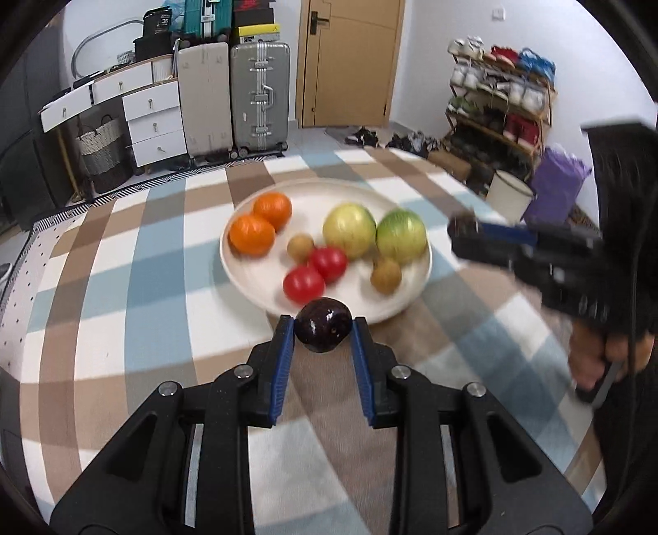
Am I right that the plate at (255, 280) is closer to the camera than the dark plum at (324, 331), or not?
no
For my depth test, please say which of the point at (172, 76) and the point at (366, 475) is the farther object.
the point at (172, 76)
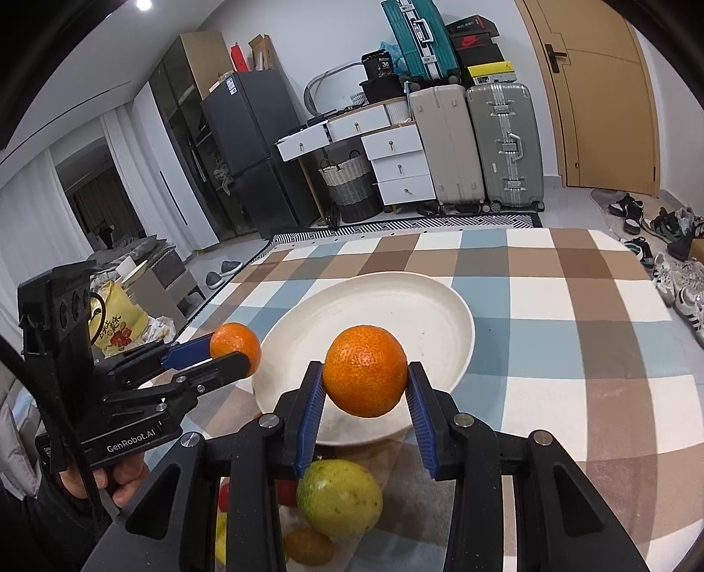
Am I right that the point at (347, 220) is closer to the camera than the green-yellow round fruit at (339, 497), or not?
no
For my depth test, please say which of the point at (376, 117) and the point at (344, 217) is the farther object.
the point at (344, 217)
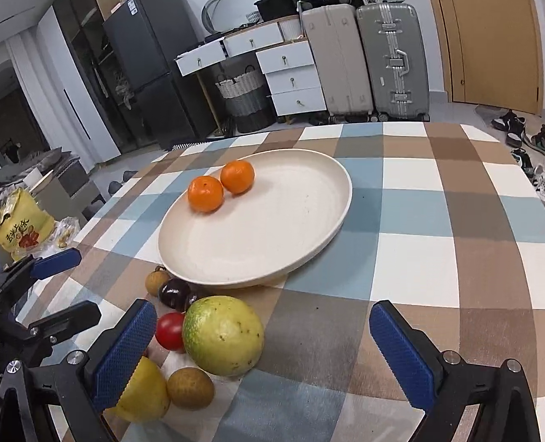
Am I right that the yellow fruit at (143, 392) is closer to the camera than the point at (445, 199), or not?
yes
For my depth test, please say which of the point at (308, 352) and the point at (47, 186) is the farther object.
the point at (47, 186)
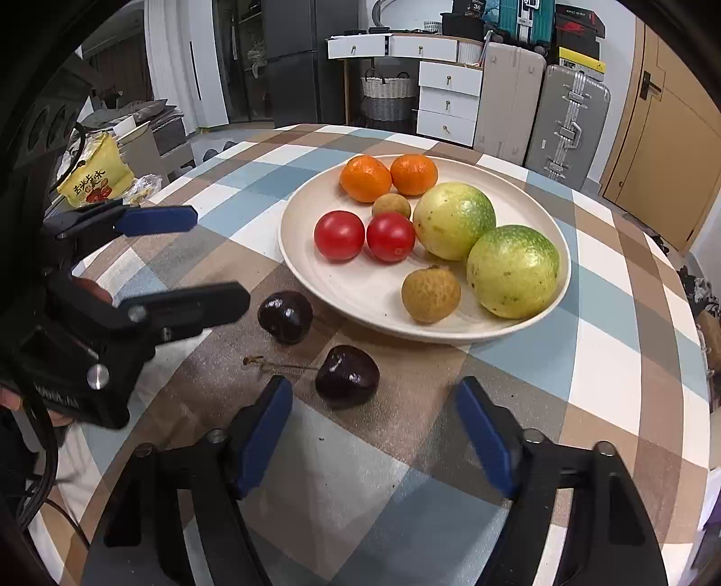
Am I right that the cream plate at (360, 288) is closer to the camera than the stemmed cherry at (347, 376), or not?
no
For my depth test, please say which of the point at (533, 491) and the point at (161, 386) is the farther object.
the point at (161, 386)
